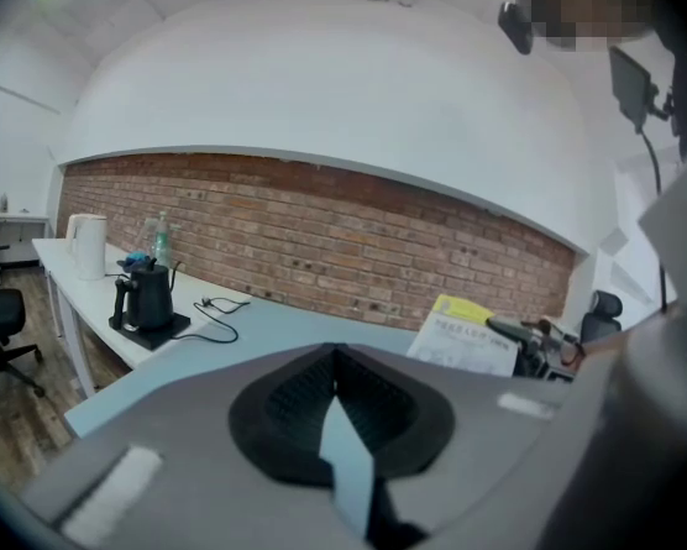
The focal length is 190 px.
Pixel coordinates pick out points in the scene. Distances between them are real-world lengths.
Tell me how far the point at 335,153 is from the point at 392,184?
297 millimetres

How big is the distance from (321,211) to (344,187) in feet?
0.490

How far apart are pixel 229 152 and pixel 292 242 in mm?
536

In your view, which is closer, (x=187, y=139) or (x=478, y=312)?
(x=478, y=312)

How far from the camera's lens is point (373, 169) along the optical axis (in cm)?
67.5

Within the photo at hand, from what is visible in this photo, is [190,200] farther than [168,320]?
Yes

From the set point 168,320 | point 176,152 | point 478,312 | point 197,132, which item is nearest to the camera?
point 478,312

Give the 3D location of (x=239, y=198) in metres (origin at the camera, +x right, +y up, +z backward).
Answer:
(-0.498, 0.359, -0.764)

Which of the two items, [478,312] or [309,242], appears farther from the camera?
[309,242]

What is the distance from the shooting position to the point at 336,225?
797 mm

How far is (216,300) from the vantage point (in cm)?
67.2

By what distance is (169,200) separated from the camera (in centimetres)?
74.9

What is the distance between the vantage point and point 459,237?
0.818 metres

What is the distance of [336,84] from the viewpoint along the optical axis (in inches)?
22.21

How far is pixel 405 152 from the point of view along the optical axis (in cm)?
62.5

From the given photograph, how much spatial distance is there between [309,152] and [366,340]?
0.757m

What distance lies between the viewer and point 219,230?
78.7cm

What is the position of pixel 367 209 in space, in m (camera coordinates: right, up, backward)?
(0.109, 0.288, -0.788)

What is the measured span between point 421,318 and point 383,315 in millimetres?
193

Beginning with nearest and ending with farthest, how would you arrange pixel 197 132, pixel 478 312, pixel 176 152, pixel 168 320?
pixel 478 312 < pixel 168 320 < pixel 197 132 < pixel 176 152

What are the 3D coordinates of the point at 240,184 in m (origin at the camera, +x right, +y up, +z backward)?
(-0.494, 0.426, -0.753)

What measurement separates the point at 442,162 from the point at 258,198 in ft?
2.696

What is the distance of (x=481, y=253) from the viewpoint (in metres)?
0.833
